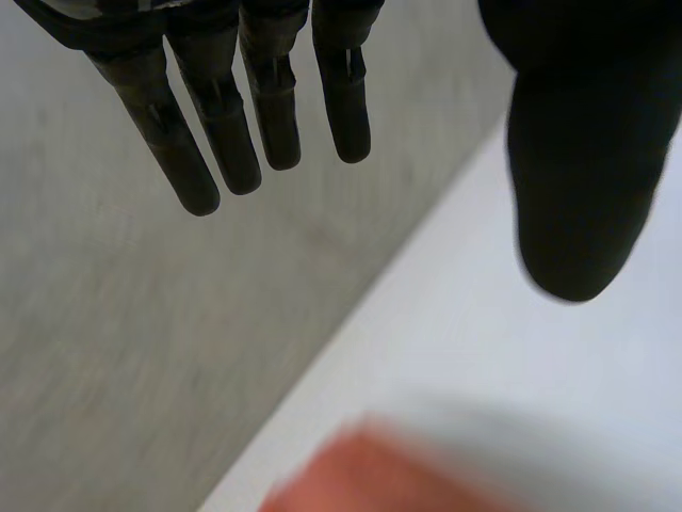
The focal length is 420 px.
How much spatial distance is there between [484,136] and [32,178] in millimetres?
669

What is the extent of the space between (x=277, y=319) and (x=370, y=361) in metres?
0.17

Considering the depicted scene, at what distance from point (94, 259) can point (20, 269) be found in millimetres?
68

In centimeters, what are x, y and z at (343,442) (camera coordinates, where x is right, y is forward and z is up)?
(0.1, 28.8, -12.6)

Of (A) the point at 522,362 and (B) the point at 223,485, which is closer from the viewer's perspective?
(A) the point at 522,362

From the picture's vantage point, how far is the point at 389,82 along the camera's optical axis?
0.67 meters

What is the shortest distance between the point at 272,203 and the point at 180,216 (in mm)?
118

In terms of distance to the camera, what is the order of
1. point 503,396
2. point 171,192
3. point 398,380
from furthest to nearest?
point 171,192, point 398,380, point 503,396

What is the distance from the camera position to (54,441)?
1.401 feet

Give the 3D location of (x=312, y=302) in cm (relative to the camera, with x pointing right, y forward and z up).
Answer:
(-3.9, 56.3, -5.7)

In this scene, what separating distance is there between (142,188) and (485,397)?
1.450 feet

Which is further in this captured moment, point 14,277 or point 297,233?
point 297,233

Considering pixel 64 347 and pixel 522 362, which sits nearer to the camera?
pixel 522 362

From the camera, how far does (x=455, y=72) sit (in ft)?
2.41

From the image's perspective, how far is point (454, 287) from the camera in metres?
0.39

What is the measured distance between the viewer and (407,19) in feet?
2.32

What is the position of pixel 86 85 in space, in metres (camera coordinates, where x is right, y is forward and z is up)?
(-0.302, 0.490, 0.206)

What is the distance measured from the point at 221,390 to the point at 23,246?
0.869 ft

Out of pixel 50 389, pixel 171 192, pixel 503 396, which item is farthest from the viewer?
pixel 171 192

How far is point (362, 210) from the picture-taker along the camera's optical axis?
61.5 cm

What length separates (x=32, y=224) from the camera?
448 millimetres

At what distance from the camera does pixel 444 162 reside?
692mm

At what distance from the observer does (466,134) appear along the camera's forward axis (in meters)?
0.72
